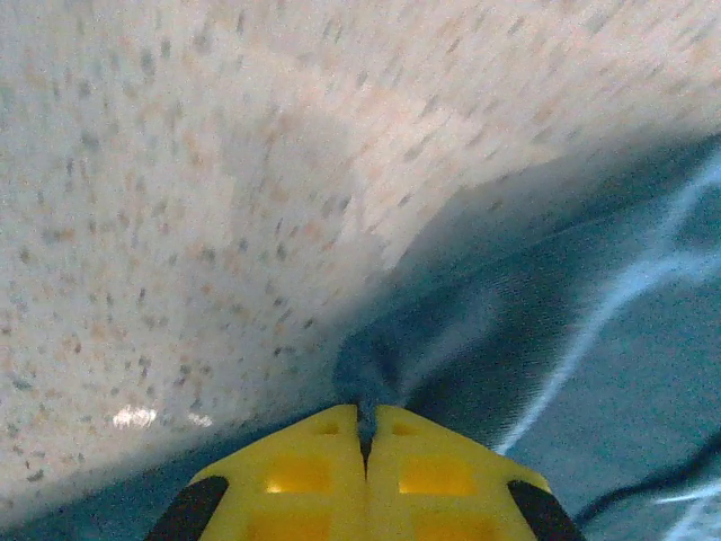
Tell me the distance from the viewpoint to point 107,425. roughly 0.111 meters
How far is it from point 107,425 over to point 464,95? roughly 0.122 meters
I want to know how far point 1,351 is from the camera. roughly 0.102 meters
